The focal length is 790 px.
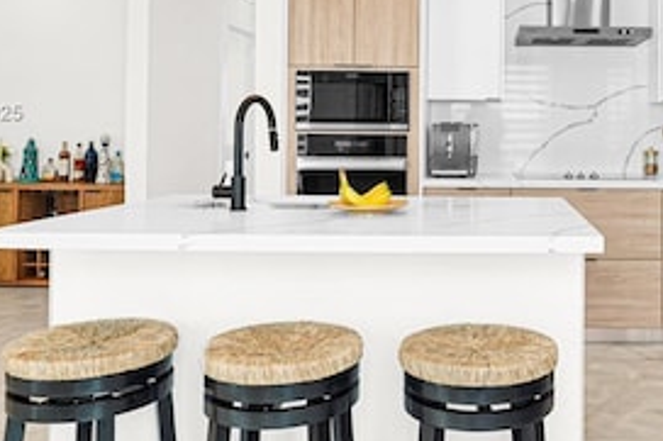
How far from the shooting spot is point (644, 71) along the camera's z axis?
4.69m

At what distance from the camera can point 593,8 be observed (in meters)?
4.43

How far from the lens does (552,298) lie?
7.01ft

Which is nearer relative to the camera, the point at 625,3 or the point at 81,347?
the point at 81,347

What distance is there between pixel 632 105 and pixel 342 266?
10.6 ft

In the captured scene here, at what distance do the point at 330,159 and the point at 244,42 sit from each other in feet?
11.4

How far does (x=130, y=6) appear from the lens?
17.7 ft

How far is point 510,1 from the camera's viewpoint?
4832mm

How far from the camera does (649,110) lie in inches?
186

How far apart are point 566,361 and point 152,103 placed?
13.2 ft

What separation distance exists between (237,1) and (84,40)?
134cm

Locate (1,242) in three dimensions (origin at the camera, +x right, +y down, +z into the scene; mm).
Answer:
(-791, 37, 2176)

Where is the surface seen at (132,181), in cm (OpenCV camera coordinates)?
(-126, -29, 554)

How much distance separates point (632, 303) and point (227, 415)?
10.1 feet

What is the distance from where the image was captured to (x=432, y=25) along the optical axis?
4.58 meters

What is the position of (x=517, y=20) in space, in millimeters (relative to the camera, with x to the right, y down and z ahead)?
(1199, -1289, 4847)

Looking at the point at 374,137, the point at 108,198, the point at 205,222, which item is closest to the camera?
the point at 205,222

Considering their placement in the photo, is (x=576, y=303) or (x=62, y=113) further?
(x=62, y=113)

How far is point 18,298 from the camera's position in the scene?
6.02m

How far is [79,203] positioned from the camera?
629 centimetres

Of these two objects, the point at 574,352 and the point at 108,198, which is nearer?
the point at 574,352

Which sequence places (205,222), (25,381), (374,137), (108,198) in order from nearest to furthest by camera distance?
(25,381)
(205,222)
(374,137)
(108,198)

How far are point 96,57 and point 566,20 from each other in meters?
3.85
